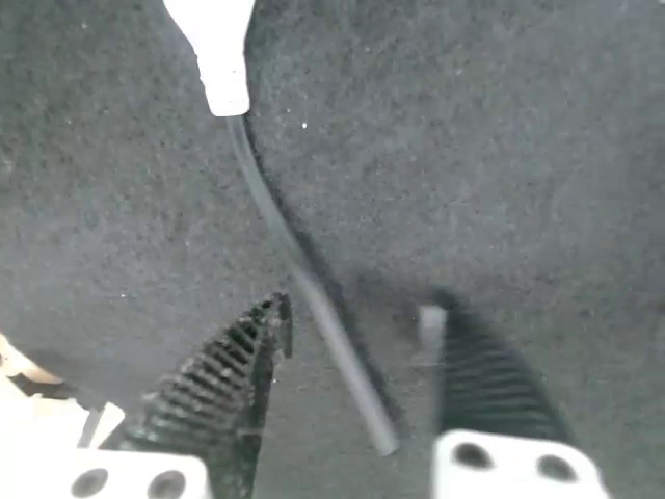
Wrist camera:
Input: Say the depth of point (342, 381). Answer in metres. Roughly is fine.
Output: Around 0.17 metres
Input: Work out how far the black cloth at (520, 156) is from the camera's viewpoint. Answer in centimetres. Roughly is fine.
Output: Around 12 centimetres
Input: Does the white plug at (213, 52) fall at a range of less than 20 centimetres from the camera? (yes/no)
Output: Yes
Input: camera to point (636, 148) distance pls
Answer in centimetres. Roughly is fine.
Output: Around 12 centimetres
